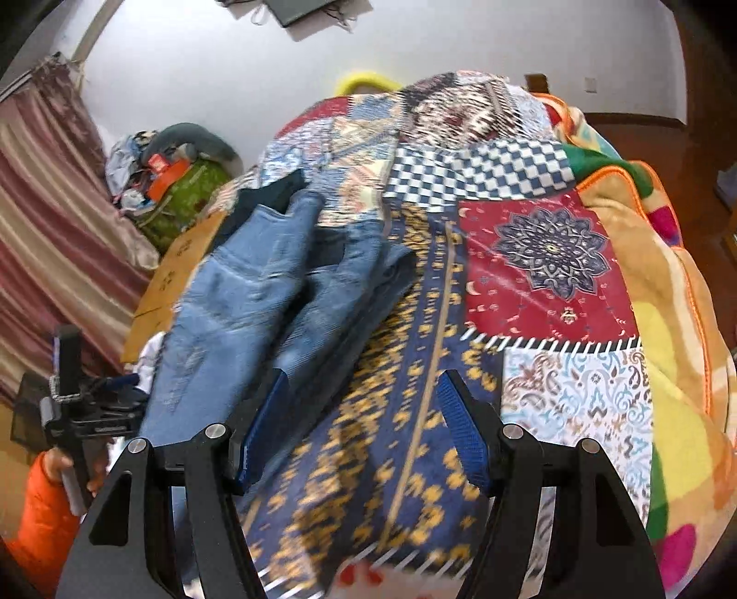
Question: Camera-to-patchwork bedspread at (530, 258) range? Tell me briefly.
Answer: About 9.0 inches from the camera.

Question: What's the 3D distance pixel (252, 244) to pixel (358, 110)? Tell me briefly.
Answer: Straight line: 23.0 inches.

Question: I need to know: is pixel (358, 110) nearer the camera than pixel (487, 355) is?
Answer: No

